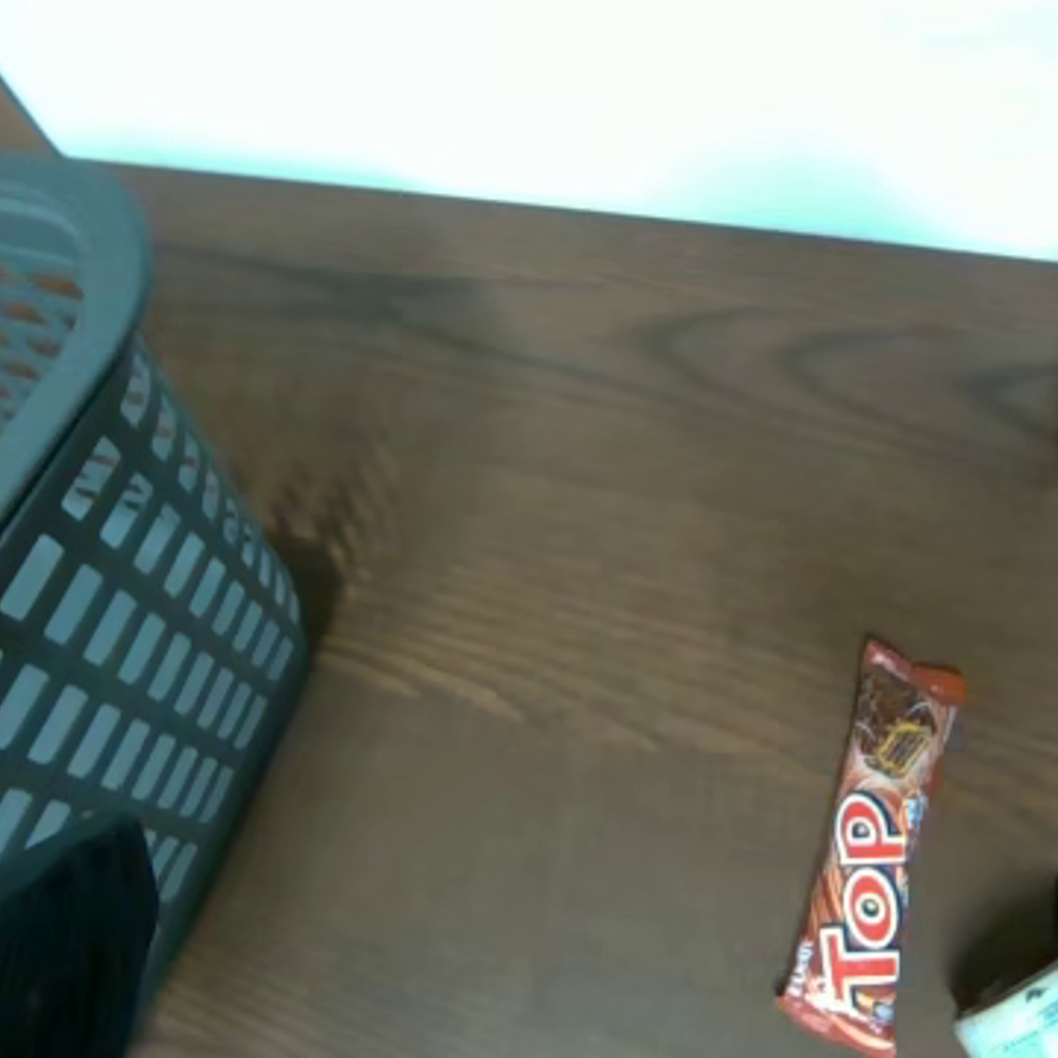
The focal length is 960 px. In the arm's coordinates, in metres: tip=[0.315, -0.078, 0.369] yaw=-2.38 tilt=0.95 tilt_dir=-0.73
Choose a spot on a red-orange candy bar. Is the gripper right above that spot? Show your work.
Red-orange candy bar: at (841, 983)
Spot straight below the gripper: (672, 1001)
Error right in the image ≈ 0.073 m
Error up in the image ≈ 0.007 m
Image right, in the arm's axes = (cos(yaw), sin(yaw)) = (cos(-2.38), sin(-2.38)) = (-0.724, -0.690)
Image up, in the arm's axes = (-sin(yaw), cos(yaw)) = (0.690, -0.724)
Move = error right · image right + error up · image up = 0.073 · (-0.724, -0.690) + 0.007 · (0.690, -0.724) = (-0.048, -0.055) m
Goal = tip + move = (0.315, -0.078) + (-0.048, -0.055) = (0.267, -0.133) m
Distance to move = √((-0.048)² + (-0.055)²) = 0.073 m
Lined up (within 0.02 m)? 0.073 ≥ 0.02, so no
